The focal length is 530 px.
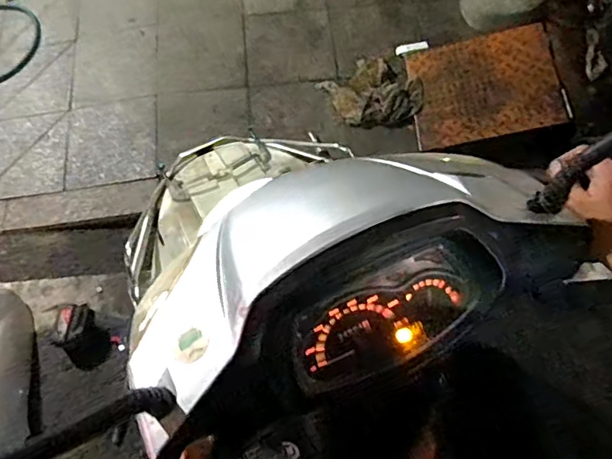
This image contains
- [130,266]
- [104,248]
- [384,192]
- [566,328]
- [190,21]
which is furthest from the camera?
[190,21]

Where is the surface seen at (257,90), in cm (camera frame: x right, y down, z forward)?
(-15.2, -43.7, 165.8)

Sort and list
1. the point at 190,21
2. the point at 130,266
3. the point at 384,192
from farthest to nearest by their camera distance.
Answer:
the point at 190,21 > the point at 130,266 > the point at 384,192

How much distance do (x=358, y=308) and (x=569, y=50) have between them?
4.611 ft

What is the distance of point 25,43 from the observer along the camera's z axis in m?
1.820

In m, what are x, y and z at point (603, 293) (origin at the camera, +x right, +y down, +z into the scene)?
(0.365, 0.078, 0.648)

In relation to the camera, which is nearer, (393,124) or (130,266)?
(130,266)

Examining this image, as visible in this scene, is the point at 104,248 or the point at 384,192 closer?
the point at 384,192

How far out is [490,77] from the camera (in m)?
1.539

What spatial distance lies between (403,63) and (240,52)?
52.5 cm

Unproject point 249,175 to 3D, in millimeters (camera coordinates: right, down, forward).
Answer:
(-109, -105, 1024)

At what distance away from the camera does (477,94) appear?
5.061 feet

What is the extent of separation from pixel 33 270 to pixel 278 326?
52.85 inches

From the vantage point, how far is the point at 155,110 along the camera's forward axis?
162.9 centimetres

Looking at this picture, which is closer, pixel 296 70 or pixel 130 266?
pixel 130 266

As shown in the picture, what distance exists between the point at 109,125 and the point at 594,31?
1452 mm

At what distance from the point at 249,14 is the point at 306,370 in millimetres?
1566

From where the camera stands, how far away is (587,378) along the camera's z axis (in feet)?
2.252

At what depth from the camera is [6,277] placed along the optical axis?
1538 millimetres

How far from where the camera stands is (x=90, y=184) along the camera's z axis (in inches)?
62.47

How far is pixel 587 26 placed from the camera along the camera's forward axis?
1.513 metres

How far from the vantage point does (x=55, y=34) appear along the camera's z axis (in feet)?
5.922

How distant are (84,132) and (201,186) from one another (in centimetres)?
82.3
